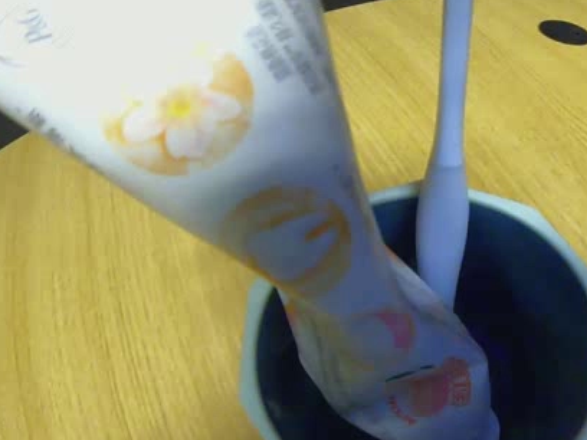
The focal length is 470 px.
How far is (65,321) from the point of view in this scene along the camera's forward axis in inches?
9.93

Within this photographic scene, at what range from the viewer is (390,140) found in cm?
29.4

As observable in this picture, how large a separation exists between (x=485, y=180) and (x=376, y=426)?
8.62 inches

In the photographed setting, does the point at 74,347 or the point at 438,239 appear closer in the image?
the point at 438,239

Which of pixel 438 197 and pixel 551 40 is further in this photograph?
pixel 551 40

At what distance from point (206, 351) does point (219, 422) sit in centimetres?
4.1

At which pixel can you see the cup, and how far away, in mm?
[553,357], 87 mm

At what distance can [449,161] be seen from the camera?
85 mm

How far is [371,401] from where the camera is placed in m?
0.076

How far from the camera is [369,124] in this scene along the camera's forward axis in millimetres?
307

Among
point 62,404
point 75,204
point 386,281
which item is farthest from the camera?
point 75,204

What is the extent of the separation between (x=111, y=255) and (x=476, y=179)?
23.1 centimetres

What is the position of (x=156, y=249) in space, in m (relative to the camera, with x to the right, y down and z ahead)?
(-0.084, 0.017, 0.271)

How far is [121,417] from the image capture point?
21.2 centimetres

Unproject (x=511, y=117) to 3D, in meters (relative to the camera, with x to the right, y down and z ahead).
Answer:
(0.147, -0.087, 0.291)

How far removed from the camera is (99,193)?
31.2 centimetres

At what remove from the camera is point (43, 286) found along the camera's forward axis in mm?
271

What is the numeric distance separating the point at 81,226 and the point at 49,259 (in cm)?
3.3
